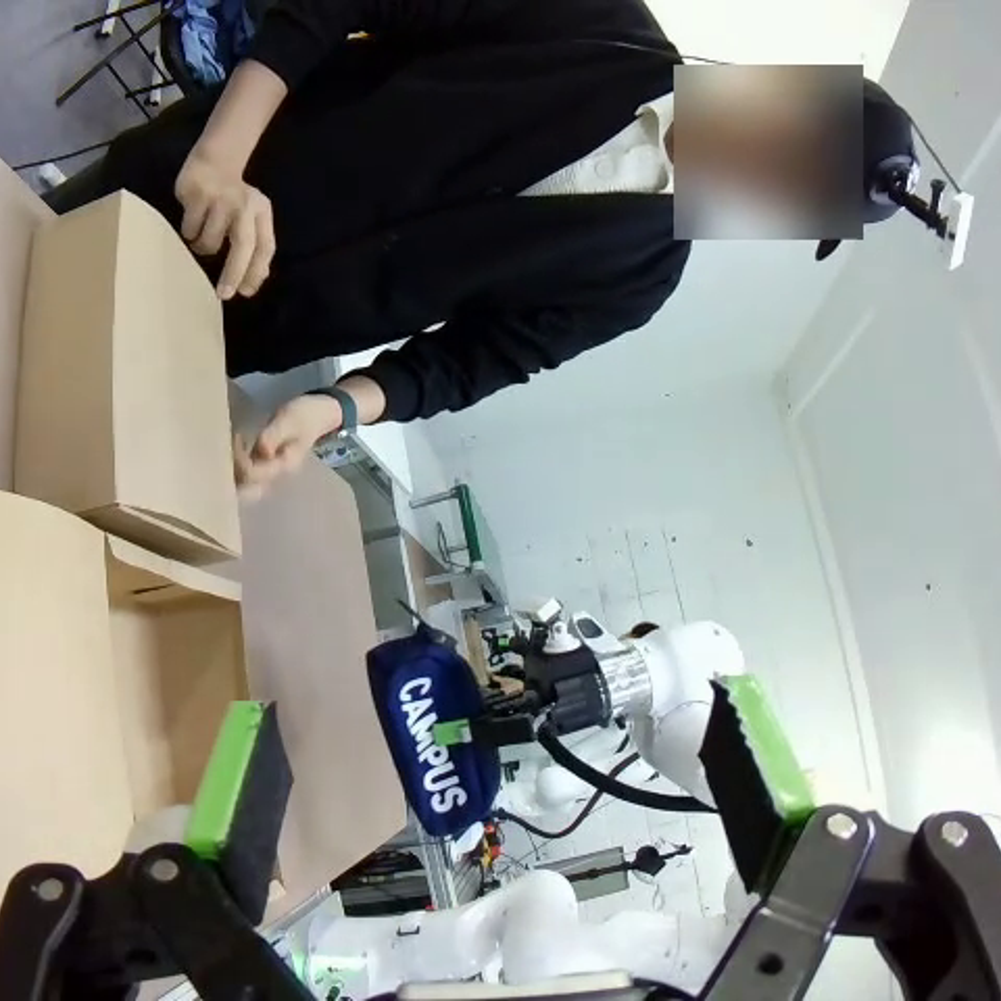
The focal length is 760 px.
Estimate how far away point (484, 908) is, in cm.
97.1
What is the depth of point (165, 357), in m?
0.513
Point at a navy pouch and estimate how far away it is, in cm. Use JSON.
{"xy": [428, 720], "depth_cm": 73.6}
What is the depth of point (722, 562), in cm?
362.9
